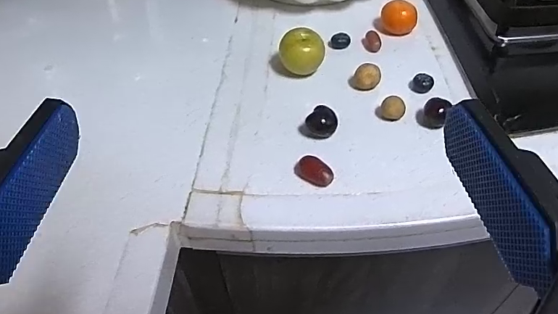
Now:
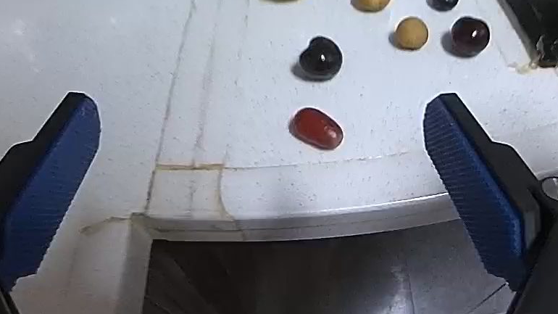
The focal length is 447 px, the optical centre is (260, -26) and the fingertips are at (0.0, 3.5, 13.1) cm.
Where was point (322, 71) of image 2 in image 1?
[322, 131]
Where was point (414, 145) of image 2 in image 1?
[387, 188]
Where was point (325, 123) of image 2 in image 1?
[321, 167]
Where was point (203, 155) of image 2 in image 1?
[229, 183]
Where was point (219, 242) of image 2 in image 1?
[232, 253]
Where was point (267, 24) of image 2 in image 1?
[282, 93]
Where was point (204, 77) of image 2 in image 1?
[232, 128]
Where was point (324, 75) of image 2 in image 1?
[323, 133]
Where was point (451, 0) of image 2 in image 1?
[427, 84]
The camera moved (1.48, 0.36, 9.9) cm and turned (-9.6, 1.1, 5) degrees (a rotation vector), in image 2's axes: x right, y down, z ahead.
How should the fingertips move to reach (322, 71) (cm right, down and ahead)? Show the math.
Same point in image 1: (322, 131)
Lens distortion: too large to triangulate
Depth by eye ≈ 28.2 cm
Right of the camera ≈ 4.0 cm
Down from the camera ≈ 6.3 cm
From the fingertips = (right, down, depth) − fingertips = (4.0, 6.3, 28.2) − (0.0, 3.5, 13.1) = (4.0, 2.8, 15.1) cm
Is that point where the fingertips would close? no
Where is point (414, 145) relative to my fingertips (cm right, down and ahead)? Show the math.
Same point in image 1: (387, 188)
Lens distortion: too large to triangulate
Depth by eye ≈ 23.8 cm
Right of the camera ≈ 9.0 cm
Down from the camera ≈ 10.0 cm
From the fingertips = (right, down, depth) − fingertips = (9.0, 10.0, 23.8) − (0.0, 3.5, 13.1) = (9.0, 6.5, 10.7) cm
Is that point where the fingertips would close? no
